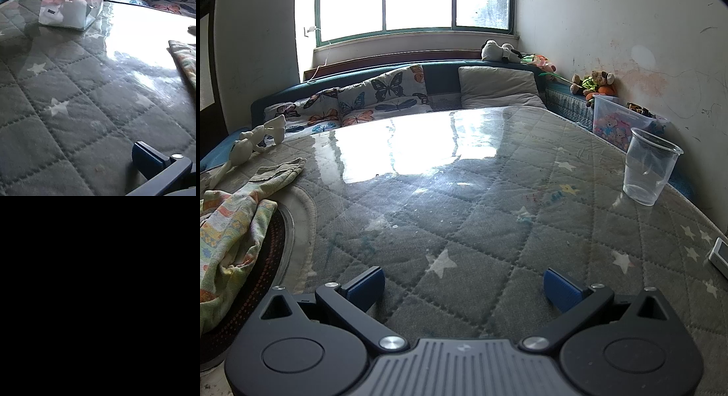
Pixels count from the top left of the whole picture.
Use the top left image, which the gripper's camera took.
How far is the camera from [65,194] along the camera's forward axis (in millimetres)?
133

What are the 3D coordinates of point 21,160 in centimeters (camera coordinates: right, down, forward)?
(-5.7, 4.8, 14.8)

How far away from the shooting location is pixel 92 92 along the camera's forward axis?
21.8 centimetres

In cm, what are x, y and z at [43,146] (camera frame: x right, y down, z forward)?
(-4.3, 3.9, 16.1)

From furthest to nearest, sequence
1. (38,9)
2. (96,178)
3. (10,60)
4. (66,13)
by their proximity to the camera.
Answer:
(38,9) > (66,13) > (10,60) > (96,178)

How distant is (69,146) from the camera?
0.164 m

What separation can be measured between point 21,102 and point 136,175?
0.125 m

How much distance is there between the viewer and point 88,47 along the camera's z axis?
29.4 cm

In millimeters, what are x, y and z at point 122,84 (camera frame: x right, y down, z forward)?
(28, -14, 234)

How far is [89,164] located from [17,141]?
0.061 meters

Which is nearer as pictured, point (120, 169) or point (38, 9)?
point (120, 169)

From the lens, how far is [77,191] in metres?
0.136

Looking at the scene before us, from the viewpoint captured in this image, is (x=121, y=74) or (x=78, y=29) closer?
(x=121, y=74)

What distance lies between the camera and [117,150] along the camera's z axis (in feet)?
0.548

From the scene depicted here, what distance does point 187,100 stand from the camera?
0.226 metres

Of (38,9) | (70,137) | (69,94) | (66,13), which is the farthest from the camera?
(38,9)

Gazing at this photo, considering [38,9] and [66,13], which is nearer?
[66,13]

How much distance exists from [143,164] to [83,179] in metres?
0.045

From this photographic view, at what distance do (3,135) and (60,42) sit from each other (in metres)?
0.178

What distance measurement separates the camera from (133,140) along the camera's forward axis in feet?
0.580

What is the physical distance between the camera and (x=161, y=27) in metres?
0.394

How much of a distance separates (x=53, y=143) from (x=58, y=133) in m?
0.011

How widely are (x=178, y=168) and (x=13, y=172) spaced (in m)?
0.113
